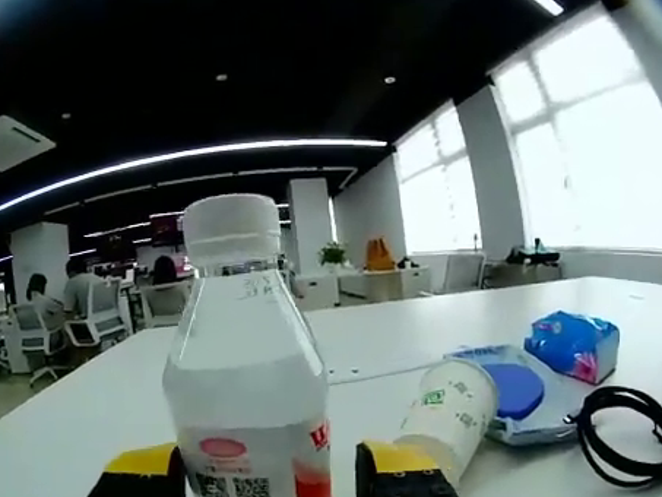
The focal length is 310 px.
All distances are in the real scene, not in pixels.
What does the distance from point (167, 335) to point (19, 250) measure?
14.075 ft

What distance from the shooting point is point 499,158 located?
2.690m

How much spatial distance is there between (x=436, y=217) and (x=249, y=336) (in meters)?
4.136

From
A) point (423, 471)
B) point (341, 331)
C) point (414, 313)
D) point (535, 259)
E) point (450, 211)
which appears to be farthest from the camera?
point (450, 211)

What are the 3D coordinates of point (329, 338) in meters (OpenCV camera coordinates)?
(-0.001, 0.185, 0.622)

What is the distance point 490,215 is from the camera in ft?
9.560

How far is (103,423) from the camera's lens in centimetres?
24.9

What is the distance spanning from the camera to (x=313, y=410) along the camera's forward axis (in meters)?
0.083

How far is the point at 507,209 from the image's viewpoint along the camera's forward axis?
8.728 feet

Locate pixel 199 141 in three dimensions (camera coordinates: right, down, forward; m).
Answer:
(-1.804, -1.611, 3.972)

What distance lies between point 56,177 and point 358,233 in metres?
4.982

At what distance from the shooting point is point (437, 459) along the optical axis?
0.503 feet

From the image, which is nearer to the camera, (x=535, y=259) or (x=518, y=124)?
(x=535, y=259)

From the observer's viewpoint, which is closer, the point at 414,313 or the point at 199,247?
the point at 199,247

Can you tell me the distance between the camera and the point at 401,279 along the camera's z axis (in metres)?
3.243

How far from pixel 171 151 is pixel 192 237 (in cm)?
442.6

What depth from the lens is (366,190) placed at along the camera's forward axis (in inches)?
224.08

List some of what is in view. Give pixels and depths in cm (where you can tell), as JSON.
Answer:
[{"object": "blue tissue pack", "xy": [572, 345]}, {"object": "clear water bottle", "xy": [246, 430]}, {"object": "flat blue-and-white pack", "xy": [515, 393], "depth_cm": 25.0}, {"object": "coiled black cable", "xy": [627, 430]}, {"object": "paper cup", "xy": [449, 408], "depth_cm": 17.5}]
